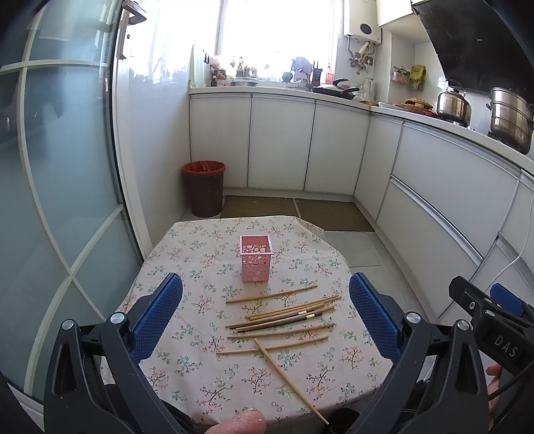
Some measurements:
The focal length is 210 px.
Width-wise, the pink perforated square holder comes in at 7.0 cm.
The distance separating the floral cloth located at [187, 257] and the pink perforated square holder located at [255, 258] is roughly 23.6 cm.
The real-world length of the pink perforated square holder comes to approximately 12.4 cm.
